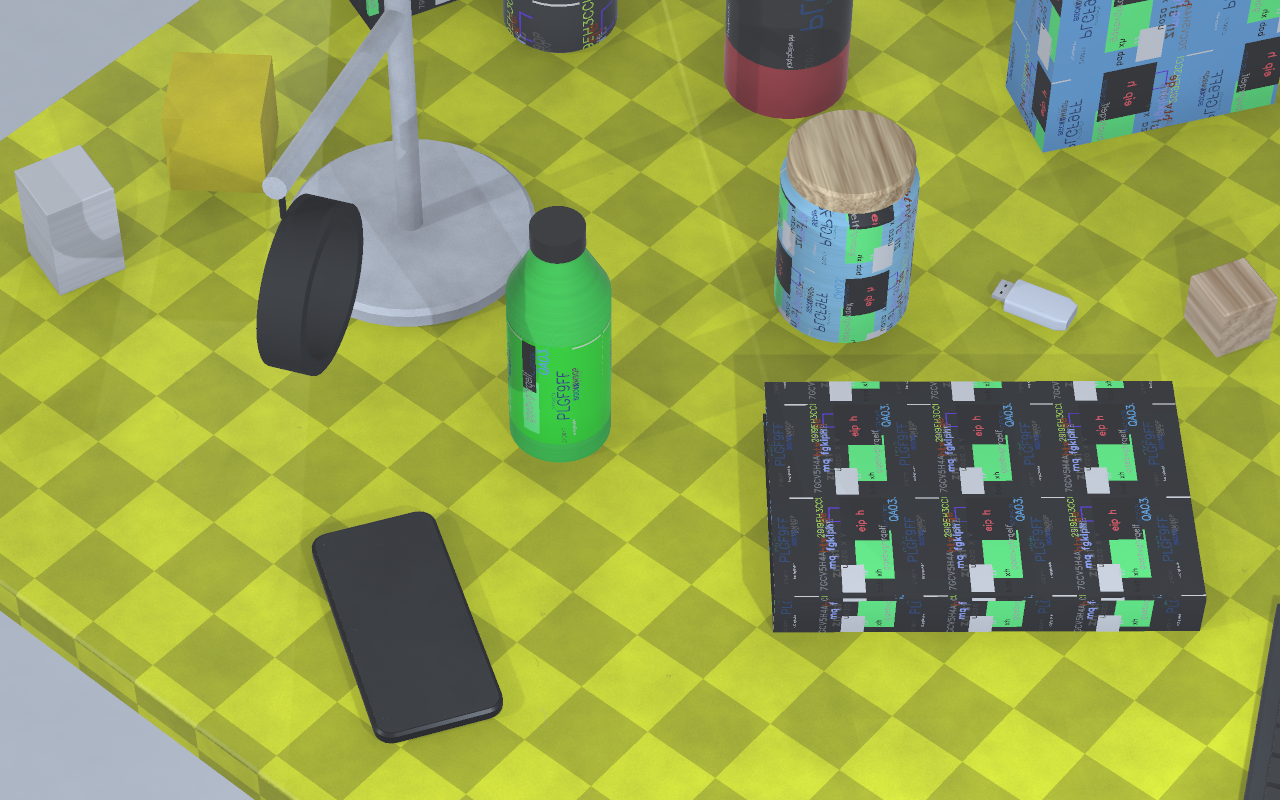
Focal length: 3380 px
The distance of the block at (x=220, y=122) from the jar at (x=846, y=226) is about 0.38 metres.
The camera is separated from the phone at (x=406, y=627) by 1.77 metres.
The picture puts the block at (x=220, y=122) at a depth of 1.96 metres.
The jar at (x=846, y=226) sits 1.85 metres from the camera.
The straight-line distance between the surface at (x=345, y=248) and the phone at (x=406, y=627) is 0.20 metres.
